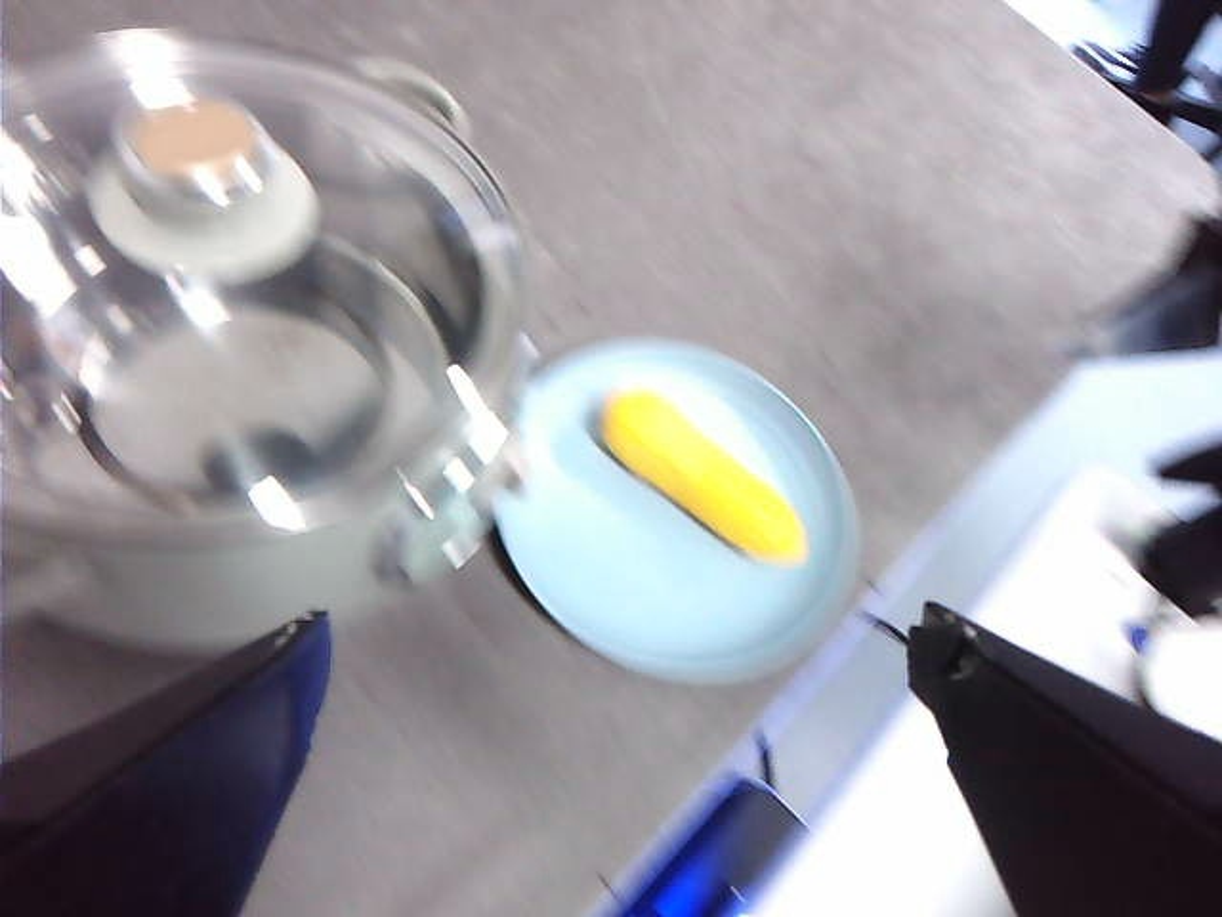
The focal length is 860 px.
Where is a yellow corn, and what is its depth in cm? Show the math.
Pixel: (646, 430)
Edge pixels: (606, 401), (800, 559)
Apparent span = √((800 - 606)² + (559 - 401)²) = 250 px
Real span ≈ 13.4 cm
Distance from the camera = focal length × real span / apparent span = 860 × 13.4 / 250 = 46.1 cm
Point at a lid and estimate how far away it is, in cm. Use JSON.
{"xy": [260, 268], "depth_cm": 29.9}
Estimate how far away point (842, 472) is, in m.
0.516
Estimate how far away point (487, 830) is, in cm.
38.1
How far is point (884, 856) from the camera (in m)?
0.421
